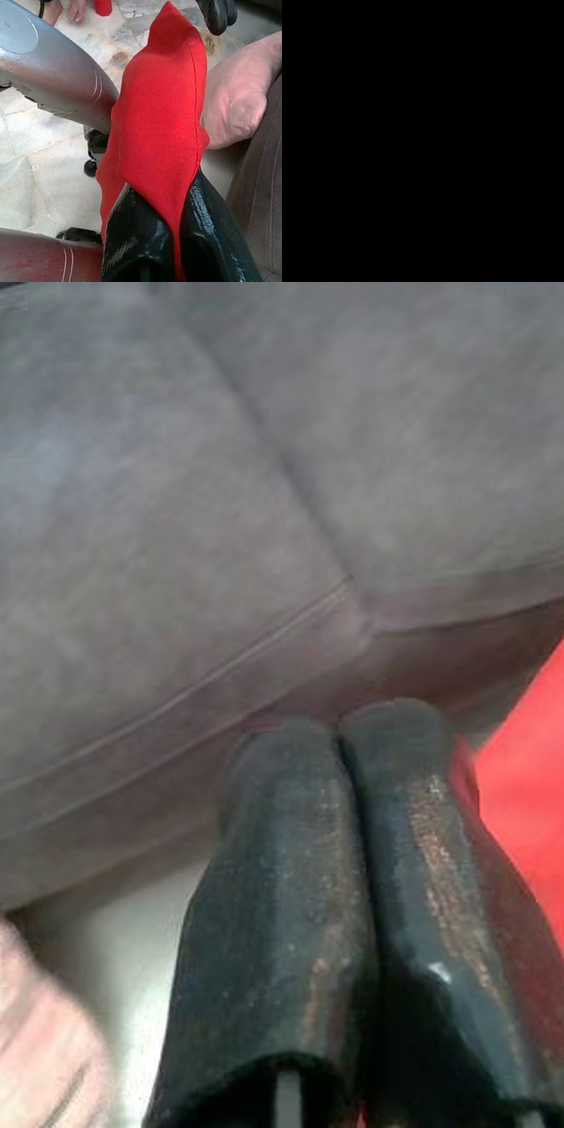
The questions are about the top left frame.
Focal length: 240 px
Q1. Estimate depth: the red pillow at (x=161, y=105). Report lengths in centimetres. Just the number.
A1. 8.4

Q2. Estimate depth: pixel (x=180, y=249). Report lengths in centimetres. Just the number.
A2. 6.1

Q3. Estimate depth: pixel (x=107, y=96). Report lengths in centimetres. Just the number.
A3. 35.9

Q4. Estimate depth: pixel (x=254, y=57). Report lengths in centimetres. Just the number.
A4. 76.4

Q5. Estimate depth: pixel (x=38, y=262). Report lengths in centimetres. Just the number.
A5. 22.9

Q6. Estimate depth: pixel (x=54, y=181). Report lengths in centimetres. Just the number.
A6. 83.3

